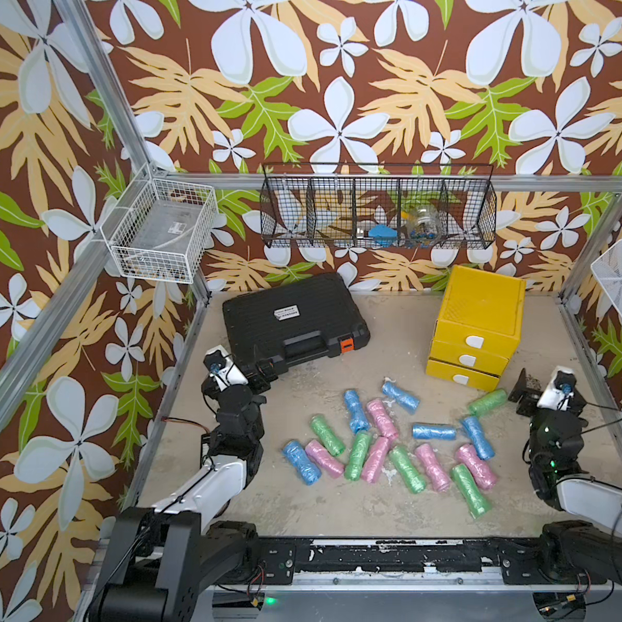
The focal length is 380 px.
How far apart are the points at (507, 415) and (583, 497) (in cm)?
37.7
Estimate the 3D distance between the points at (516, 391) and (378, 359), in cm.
40.2
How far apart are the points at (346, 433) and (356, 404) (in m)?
0.075
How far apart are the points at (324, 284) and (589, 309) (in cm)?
82.3
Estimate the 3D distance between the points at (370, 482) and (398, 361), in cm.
34.8
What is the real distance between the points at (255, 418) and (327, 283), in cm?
59.4
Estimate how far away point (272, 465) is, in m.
0.885
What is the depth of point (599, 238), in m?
1.086
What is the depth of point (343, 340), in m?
1.037
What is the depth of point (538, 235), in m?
1.106
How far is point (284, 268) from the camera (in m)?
1.199
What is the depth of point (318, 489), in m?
0.850
